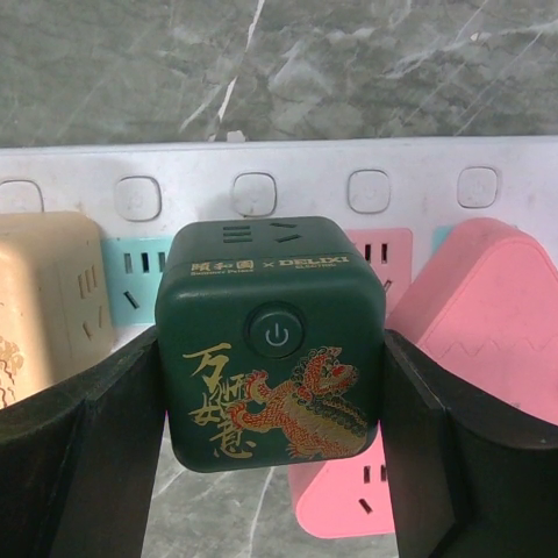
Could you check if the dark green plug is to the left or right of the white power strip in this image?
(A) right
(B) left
B
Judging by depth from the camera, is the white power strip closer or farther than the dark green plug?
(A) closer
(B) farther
B
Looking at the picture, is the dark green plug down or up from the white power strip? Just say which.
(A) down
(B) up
A
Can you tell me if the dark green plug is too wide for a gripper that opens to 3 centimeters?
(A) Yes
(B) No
A
